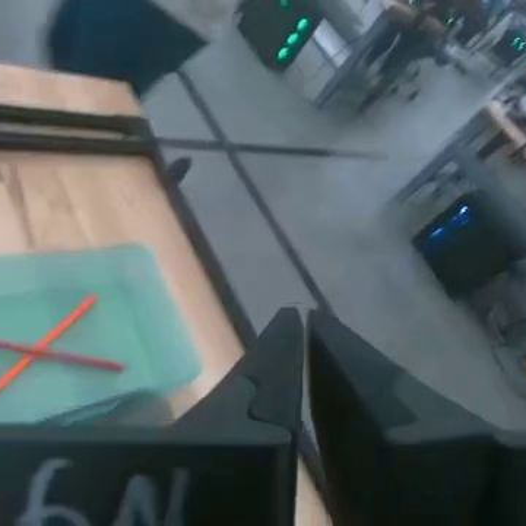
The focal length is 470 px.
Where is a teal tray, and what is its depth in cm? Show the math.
Position in the image: (2, 298)
Endpoints: (49, 253), (64, 411)
Apparent size = sqrt((64 - 49)^2 + (411 - 253)^2) = 159 px
Real size: about 18.0 cm
Distance = focal length * real size / apparent size = 470 * 18.0 / 159 = 53.2 cm
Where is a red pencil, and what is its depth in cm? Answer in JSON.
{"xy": [41, 352], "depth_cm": 52.0}
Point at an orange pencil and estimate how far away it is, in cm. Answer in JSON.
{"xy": [86, 304], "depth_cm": 58.5}
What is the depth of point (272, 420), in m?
0.06
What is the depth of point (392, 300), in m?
2.83
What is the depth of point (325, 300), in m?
2.47
